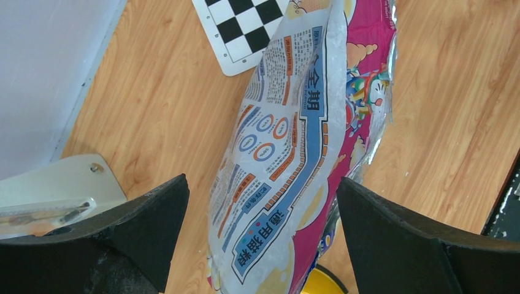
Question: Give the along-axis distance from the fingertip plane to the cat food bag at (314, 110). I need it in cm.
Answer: around 7.1 centimetres

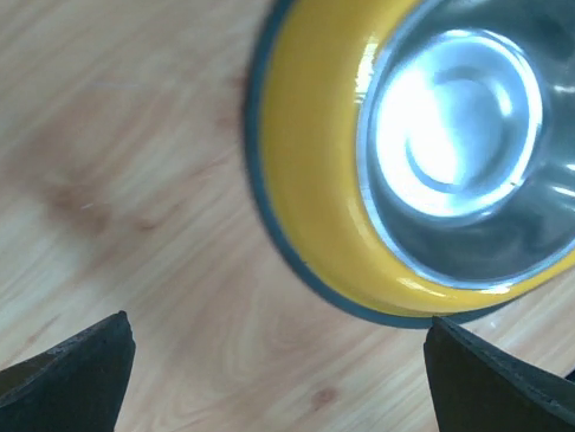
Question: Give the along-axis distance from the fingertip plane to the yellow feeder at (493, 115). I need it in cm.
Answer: around 13.8 centimetres

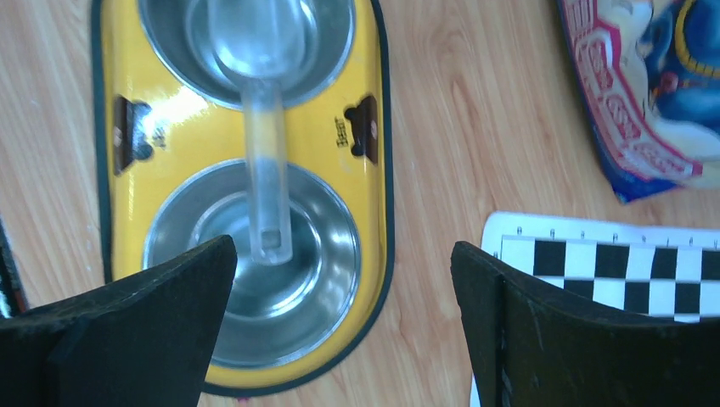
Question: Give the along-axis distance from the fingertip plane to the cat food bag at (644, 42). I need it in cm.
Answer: around 16.5 centimetres

